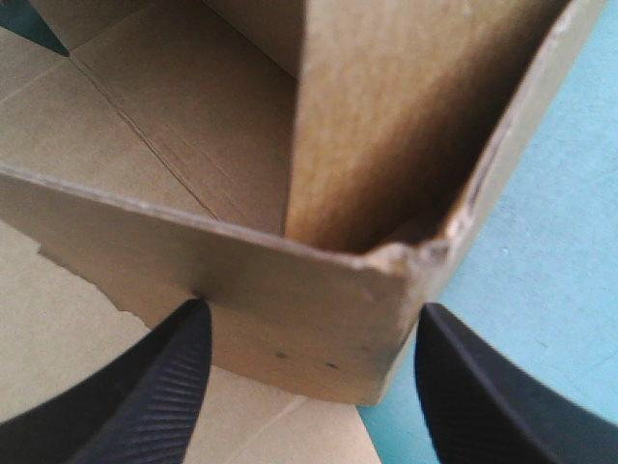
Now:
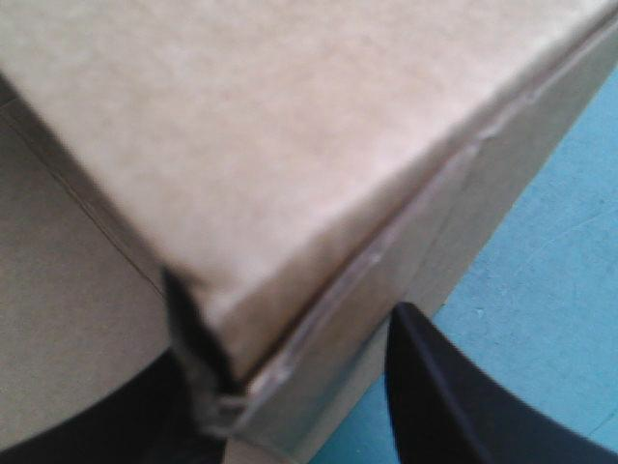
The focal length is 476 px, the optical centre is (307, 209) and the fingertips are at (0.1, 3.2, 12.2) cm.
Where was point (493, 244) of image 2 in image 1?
[520, 191]
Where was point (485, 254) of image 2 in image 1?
[511, 200]
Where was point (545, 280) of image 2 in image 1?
[567, 226]
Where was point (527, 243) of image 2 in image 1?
[552, 191]
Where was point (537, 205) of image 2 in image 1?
[562, 158]
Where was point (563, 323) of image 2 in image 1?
[582, 264]
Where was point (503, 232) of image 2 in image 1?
[529, 181]
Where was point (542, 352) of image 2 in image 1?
[562, 288]
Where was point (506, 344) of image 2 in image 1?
[528, 280]
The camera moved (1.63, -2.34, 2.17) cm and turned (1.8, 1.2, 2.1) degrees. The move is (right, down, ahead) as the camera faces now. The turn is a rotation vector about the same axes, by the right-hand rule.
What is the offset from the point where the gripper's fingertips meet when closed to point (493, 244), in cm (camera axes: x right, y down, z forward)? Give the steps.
Match in image 1: (520, 191)
Lens distortion: small
Without the rotation = (520, 191) rotated by (-1.8, -1.2, -2.1) degrees = (507, 199)
Shift in y = 199 - 244 = -45 px
Pixels from centre = 199 - 209 = -10 px
Depth = (focal length * move down - pixels from centre * move ahead) / shift = (476 * (-2.34) - (-10) * 2.17) / (-45) = (-1113.84 - (-21.7)) / (-45) = -1092.14 / (-45) = 24.3 cm
Right of the camera = (x - centre x) * depth / focal length = (493 - 307) * 24.3 / 476 = 9.5 cm
Down from the camera = (y - centre y) * depth / focal length = (244 - 209) * 24.3 / 476 = 1.8 cm
From the fingertips = (right, down, depth) - fingertips = (9.5, 1.8, 24.3) - (0.1, 3.2, 12.2) = (9.4, -1.4, 12.1) cm
Is that point where the fingertips would close? no
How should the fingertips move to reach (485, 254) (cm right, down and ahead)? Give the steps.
Match in image 1: (511, 200)
Lens distortion: small
Without the rotation = (511, 200) rotated by (-1.8, -1.2, -2.1) degrees = (499, 208)
Shift in y = 208 - 254 = -46 px
Pixels from centre = 208 - 209 = -1 px
Depth = (focal length * move down - pixels from centre * move ahead) / shift = (476 * (-2.34) - (-1) * 2.17) / (-46) = (-1113.84 - (-2.17)) / (-46) = -1111.67 / (-46) = 24.2 cm
Right of the camera = (x - centre x) * depth / focal length = (485 - 307) * 24.2 / 476 = 9.0 cm
Down from the camera = (y - centre y) * depth / focal length = (254 - 209) * 24.2 / 476 = 2.3 cm
From the fingertips = (right, down, depth) - fingertips = (9.0, 2.3, 24.2) - (0.1, 3.2, 12.2) = (8.9, -0.9, 12.0) cm
Is that point where the fingertips would close? no
